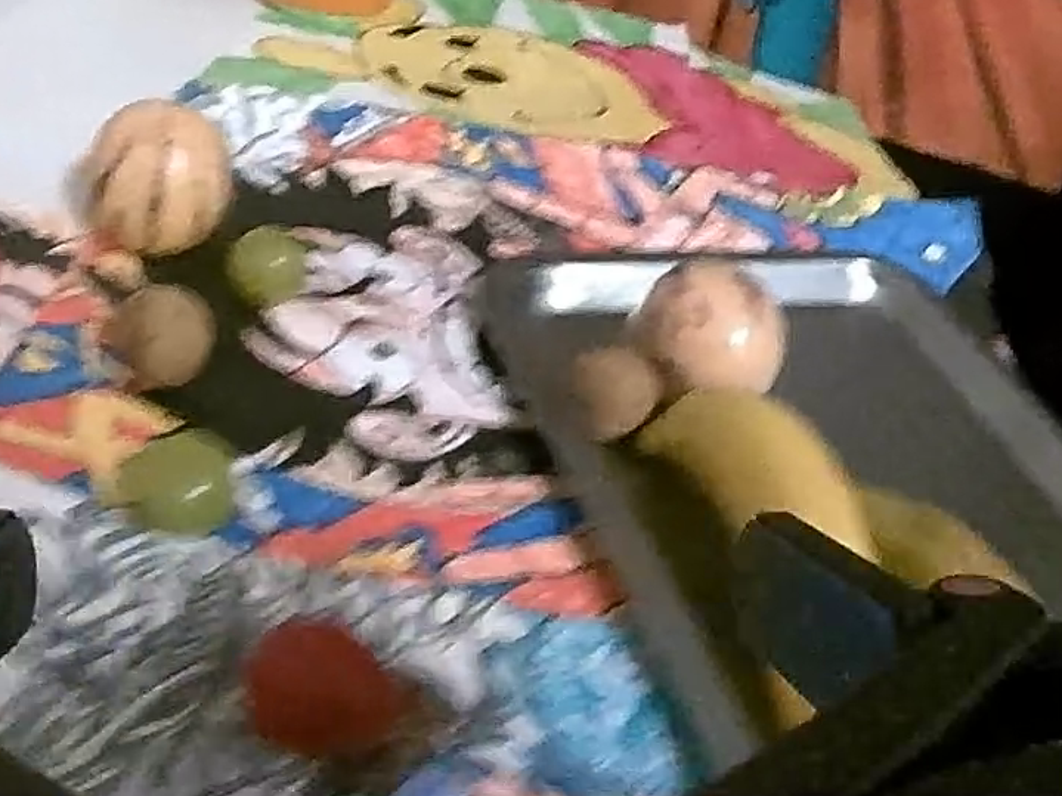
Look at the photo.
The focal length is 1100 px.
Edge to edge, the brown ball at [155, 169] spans five centimetres.
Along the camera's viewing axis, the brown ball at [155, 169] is thirty-five centimetres out.
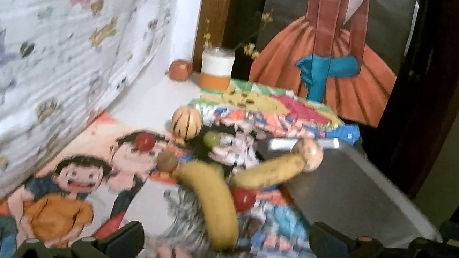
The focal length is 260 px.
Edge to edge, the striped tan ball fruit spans five centimetres.
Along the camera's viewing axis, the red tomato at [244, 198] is twenty-eight centimetres out.
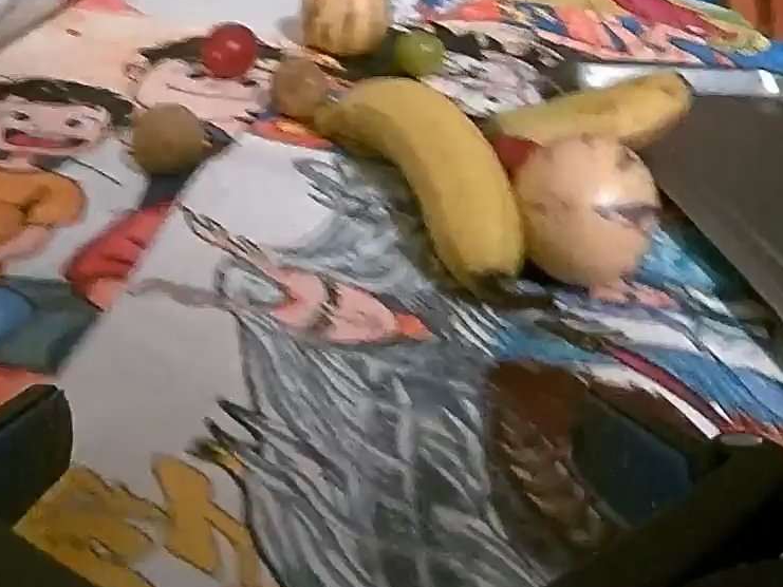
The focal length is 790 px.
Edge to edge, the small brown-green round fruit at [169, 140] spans three centimetres.
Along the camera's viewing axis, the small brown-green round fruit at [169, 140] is thirty centimetres out.
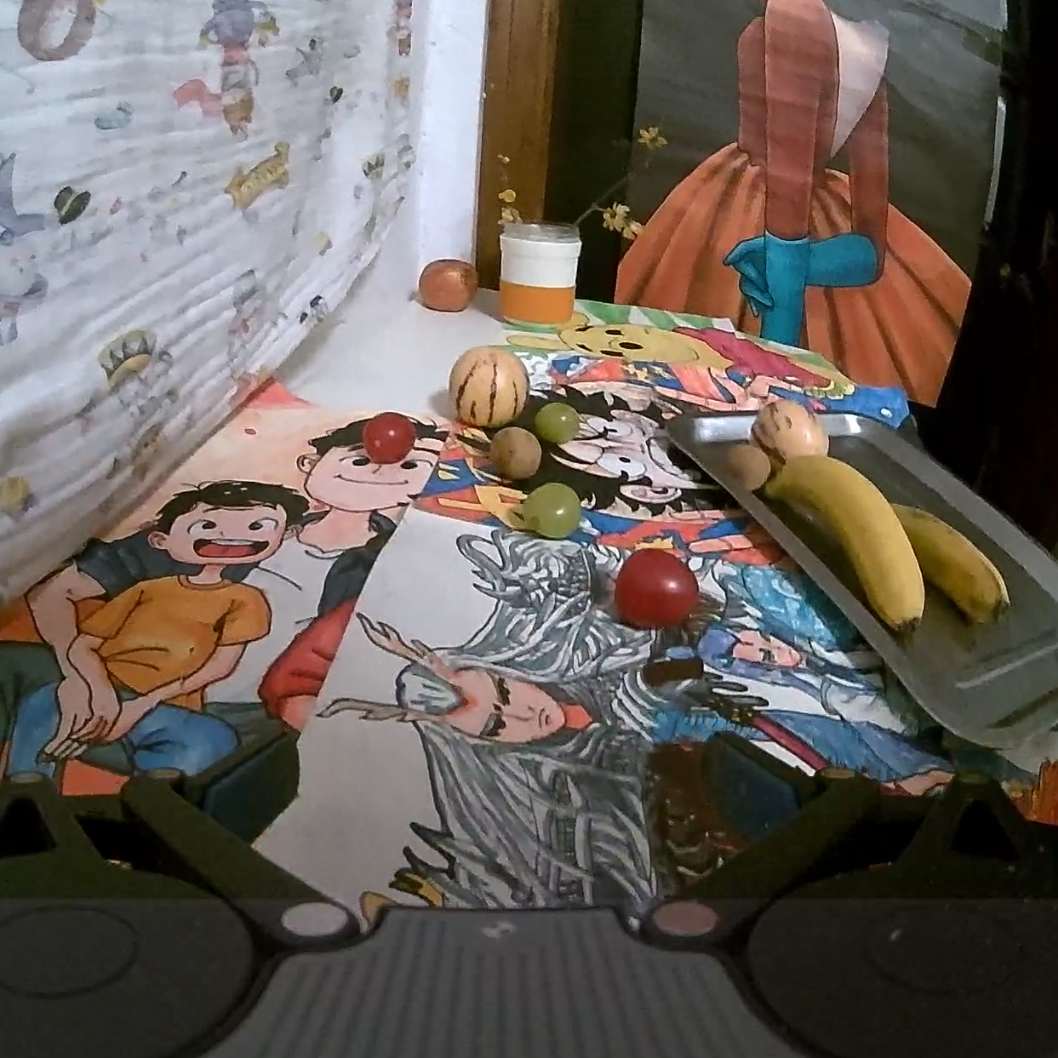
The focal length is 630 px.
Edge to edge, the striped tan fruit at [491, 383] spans five centimetres.
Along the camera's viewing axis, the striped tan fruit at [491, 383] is thirty-seven centimetres out.
